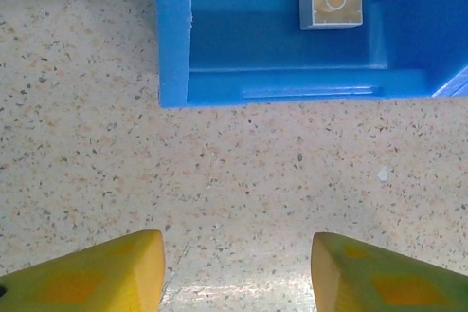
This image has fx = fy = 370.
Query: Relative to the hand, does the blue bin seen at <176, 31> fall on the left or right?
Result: Left, I think.
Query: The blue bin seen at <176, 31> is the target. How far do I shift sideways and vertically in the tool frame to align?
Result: Move 0.8 in to the left and 1.6 in up.
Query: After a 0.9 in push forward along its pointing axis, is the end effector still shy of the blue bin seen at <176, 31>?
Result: yes
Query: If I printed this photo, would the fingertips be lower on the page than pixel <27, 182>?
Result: Yes.
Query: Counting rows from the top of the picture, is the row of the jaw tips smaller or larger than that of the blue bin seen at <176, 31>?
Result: The row number is larger for the jaw tips.
